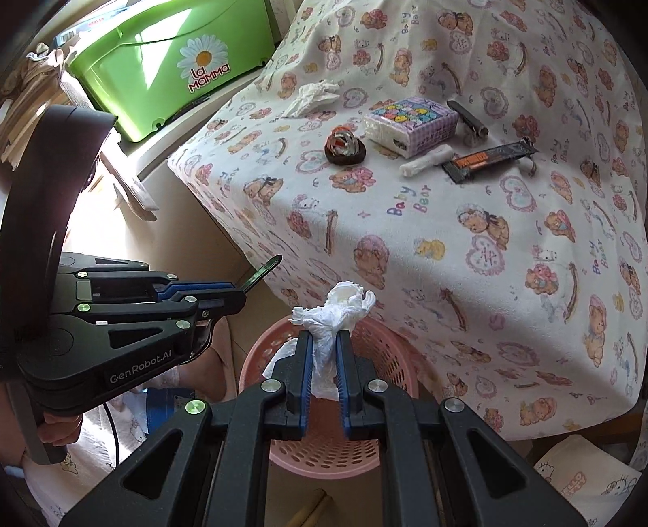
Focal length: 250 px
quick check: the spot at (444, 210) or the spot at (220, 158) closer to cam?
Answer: The spot at (444, 210).
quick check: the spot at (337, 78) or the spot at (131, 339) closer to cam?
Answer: The spot at (131, 339).
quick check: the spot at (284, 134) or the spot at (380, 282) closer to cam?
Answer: The spot at (380, 282).
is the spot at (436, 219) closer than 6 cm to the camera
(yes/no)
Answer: No.
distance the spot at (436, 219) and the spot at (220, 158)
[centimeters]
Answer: Around 22.5 cm.
